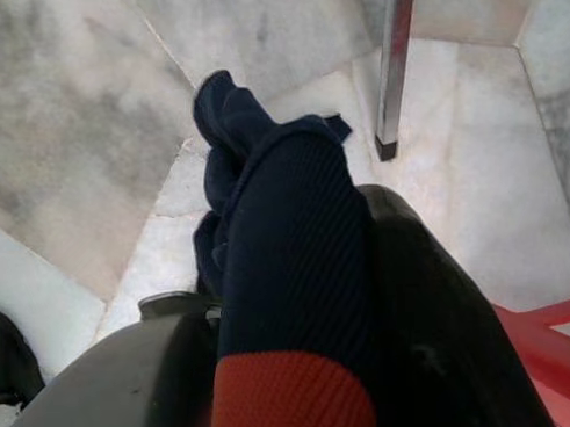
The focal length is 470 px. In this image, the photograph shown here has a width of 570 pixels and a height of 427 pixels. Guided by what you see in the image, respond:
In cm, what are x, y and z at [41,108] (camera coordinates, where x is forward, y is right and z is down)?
(61.4, -32.2, -13.9)

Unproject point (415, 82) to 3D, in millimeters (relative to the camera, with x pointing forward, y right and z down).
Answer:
(644, 180, -181)

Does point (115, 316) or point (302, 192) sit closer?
point (302, 192)

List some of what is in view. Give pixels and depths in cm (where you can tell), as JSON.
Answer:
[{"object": "red band", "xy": [291, 421]}, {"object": "marble floor", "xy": [52, 114], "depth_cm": 61.4}, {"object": "rack leg", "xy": [398, 44], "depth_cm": 46.9}]

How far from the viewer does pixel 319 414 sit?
0.229ft

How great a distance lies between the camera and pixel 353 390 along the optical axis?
7.3 centimetres

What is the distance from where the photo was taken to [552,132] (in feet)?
2.166

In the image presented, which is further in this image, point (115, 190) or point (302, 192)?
point (115, 190)

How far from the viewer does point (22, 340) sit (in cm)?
61.0

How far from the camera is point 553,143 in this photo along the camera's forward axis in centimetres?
66.0

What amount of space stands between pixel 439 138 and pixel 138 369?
0.610 m

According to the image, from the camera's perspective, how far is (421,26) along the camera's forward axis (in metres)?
0.643

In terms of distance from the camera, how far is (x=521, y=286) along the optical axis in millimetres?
660

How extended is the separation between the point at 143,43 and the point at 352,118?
297mm

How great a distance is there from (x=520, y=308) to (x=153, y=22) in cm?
64.1

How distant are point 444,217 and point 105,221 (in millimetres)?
460

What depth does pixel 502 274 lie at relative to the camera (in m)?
0.658
